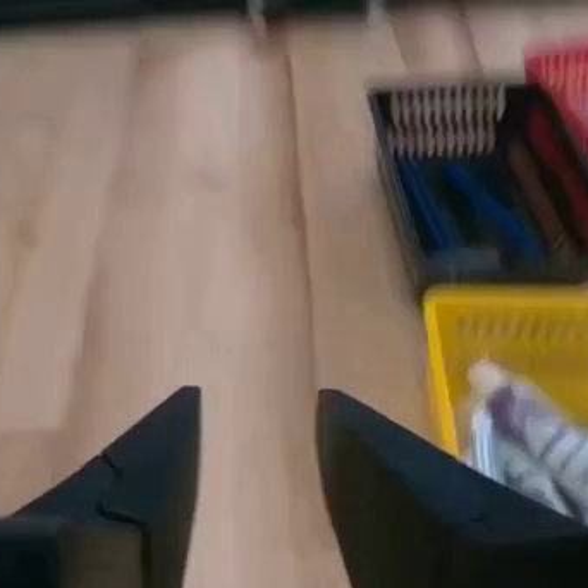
[INFO] the black bin near (494, 186) along-axis offset from fingertips: 27.5 centimetres
[INFO] horizontal and vertical TCP correction for the black bin near (494, 186): 17.1 centimetres to the right, 0.5 centimetres up
